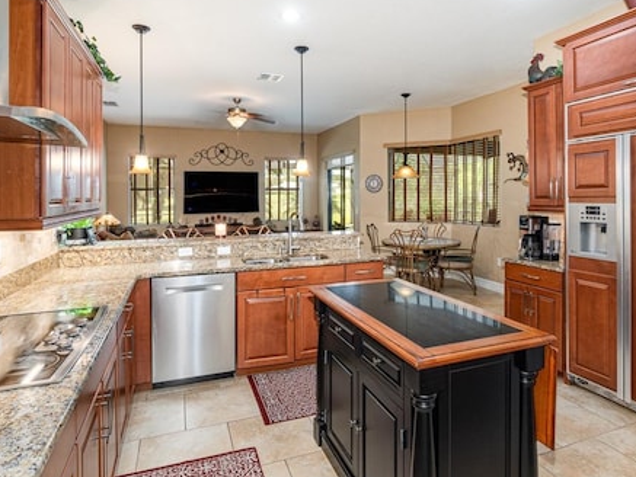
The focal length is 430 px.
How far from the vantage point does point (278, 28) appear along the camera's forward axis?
395 centimetres

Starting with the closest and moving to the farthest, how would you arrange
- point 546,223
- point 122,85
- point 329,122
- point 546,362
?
point 546,362
point 546,223
point 122,85
point 329,122

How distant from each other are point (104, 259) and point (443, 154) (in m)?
5.94

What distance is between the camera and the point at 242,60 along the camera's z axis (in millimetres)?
4912

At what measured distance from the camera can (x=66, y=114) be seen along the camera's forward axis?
2.23 meters

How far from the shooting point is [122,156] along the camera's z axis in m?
9.42

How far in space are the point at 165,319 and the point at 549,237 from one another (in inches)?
130

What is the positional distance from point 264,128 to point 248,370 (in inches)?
285

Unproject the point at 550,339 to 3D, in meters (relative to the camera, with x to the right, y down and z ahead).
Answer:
(0.89, 0.38, 1.60)

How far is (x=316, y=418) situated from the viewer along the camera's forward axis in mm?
2599

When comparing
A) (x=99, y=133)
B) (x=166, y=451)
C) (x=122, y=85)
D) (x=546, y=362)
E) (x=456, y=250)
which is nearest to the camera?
(x=546, y=362)

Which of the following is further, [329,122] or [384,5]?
[329,122]

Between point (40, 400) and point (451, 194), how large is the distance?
7.17 m

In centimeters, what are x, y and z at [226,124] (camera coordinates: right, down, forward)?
(-195, -247, 928)

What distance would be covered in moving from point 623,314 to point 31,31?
11.9 ft

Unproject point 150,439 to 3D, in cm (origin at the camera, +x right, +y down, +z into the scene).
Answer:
(-100, 121, 273)

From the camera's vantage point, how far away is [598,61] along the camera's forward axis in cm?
281

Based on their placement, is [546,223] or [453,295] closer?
[546,223]

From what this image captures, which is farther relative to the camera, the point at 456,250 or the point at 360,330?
the point at 456,250

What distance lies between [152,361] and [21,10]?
2382mm

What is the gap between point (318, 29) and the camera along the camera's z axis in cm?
398

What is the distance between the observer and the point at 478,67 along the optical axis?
200 inches

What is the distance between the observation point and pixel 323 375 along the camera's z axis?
8.02ft
